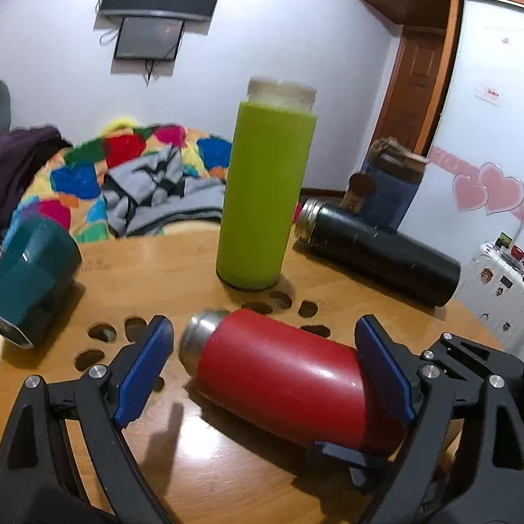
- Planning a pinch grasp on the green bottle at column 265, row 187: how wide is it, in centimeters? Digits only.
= 6.0
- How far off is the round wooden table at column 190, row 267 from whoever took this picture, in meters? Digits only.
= 0.257
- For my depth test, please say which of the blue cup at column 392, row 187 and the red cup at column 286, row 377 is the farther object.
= blue cup
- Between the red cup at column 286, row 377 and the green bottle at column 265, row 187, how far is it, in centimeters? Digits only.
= 13.7
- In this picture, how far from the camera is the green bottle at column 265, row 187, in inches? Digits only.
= 7.6
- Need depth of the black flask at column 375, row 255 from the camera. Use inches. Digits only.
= 10.8
